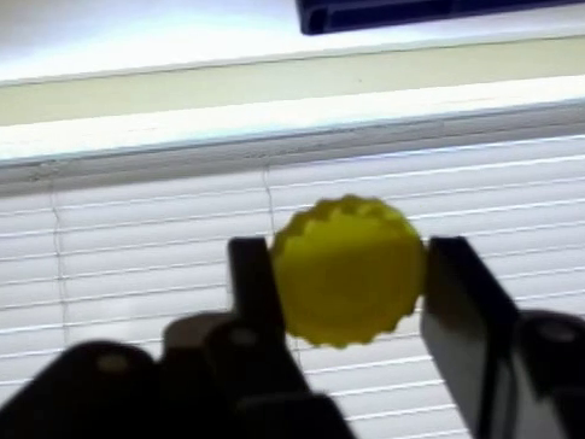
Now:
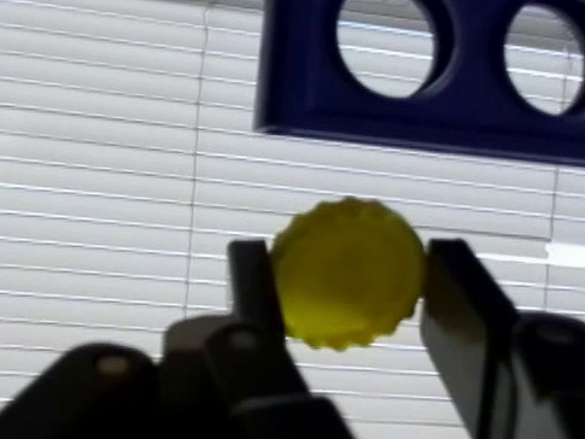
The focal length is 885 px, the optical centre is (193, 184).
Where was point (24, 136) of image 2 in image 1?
[128, 321]
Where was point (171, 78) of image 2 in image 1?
hidden
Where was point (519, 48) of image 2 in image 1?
[559, 140]
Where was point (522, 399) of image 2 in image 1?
on the gripper
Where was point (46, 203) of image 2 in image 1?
hidden
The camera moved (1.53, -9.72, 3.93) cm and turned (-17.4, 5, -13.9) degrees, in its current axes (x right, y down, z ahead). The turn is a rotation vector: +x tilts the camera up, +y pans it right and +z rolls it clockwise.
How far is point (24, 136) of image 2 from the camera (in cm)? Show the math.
Match in image 1: (128, 321)
Lens distortion: small
Corrected for the turn = (128, 321) rotated by (17.4, -5, 13.9) degrees = (51, 23)
Shift in y = 23 - 136 = -113 px
Pixels from centre = 23 - 184 = -161 px
Depth = (focal length · move down - pixels from centre · move ahead) / shift = (885 · (-9.72) - (-161) · 3.93) / (-113) = (-8602.2 - (-632.73)) / (-113) = -7969.47 / (-113) = 70.5 cm
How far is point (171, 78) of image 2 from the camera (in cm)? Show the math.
Match in image 1: hidden, so can't triangulate
Depth by eye ≈ 72.3 cm
